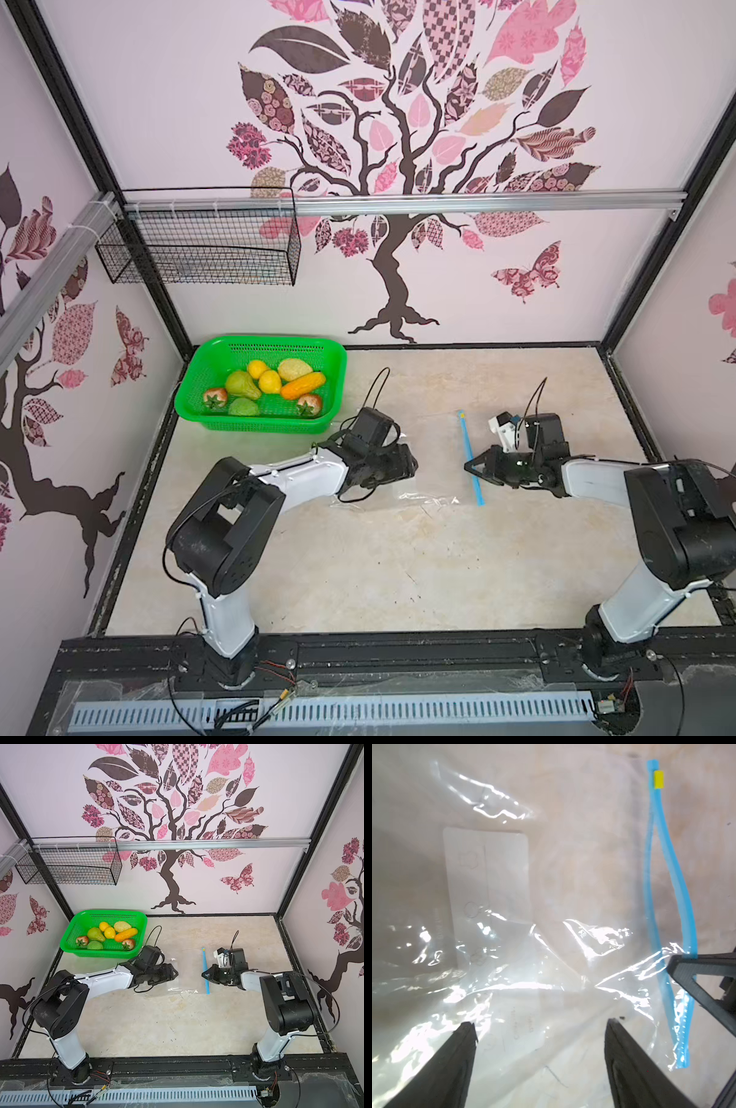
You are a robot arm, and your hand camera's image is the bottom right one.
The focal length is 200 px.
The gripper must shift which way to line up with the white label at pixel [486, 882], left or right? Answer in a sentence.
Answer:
In this image, the white label at pixel [486, 882] sits on the gripper's left.
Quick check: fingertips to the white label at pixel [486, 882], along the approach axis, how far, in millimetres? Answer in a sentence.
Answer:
Projected onto the approach axis, the distance from the fingertips to the white label at pixel [486, 882] comes to 58 millimetres.
